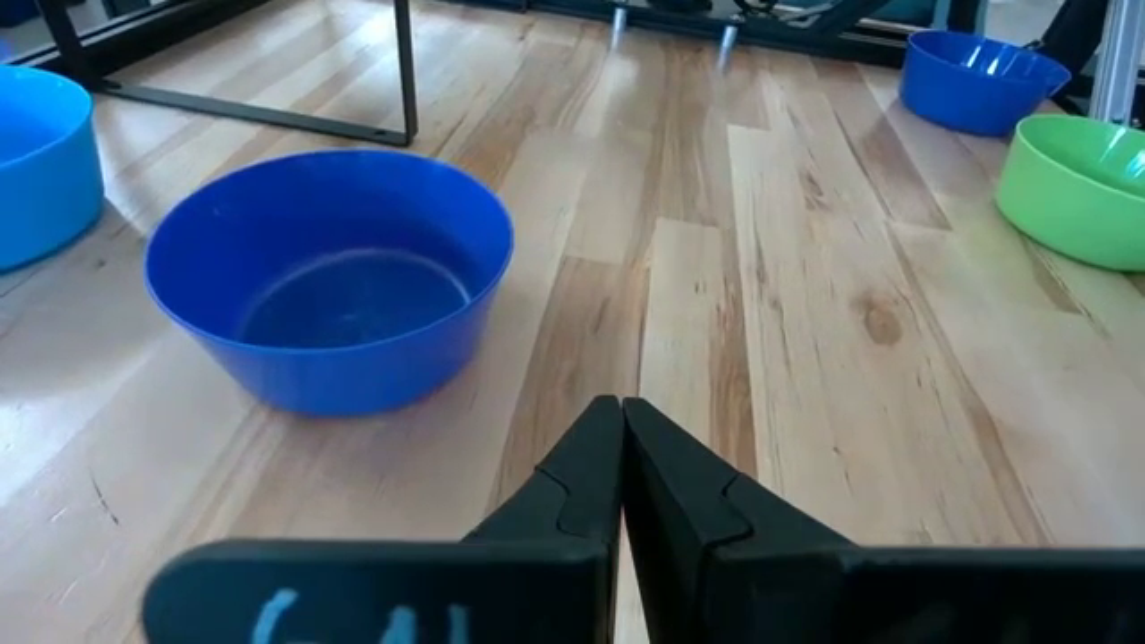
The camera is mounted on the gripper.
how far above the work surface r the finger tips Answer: The drop is 76 mm.
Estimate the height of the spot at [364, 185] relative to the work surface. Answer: Its height is 33 mm.
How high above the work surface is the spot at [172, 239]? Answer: Its height is 41 mm.
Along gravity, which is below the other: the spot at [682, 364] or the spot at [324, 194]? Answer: It's the spot at [682, 364].
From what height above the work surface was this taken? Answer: It's 164 mm up.
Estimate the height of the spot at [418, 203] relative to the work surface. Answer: Its height is 29 mm.
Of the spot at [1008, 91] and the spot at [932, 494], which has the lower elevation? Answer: The spot at [932, 494] is lower.
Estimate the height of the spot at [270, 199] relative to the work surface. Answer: It's 32 mm up.
